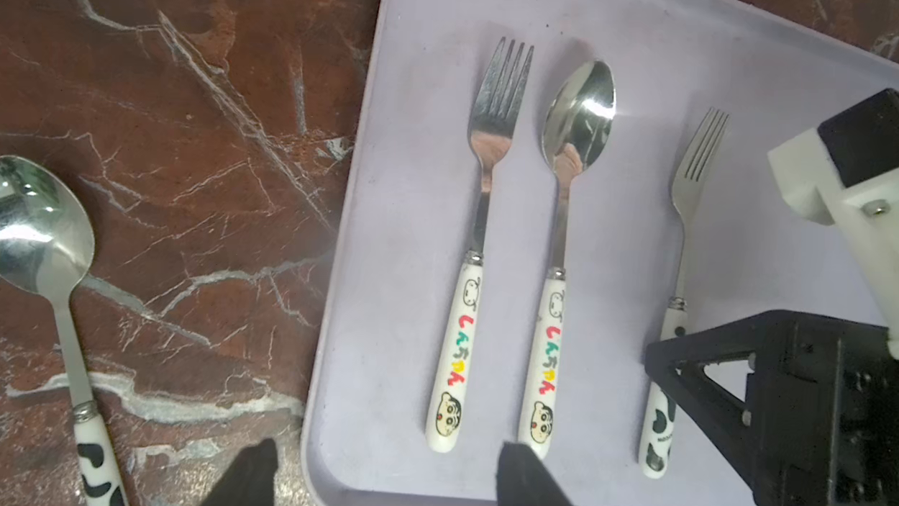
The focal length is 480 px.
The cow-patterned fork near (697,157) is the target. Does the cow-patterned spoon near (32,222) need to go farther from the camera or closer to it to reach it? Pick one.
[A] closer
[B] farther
B
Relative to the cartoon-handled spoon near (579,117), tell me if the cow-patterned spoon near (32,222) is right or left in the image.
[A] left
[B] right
A
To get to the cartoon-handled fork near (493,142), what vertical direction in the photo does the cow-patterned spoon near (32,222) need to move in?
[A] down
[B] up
B
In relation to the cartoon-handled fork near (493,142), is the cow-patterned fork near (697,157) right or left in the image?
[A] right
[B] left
A
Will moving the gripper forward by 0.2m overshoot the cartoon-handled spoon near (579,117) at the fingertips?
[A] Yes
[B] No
A
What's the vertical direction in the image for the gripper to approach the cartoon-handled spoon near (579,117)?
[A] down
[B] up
B
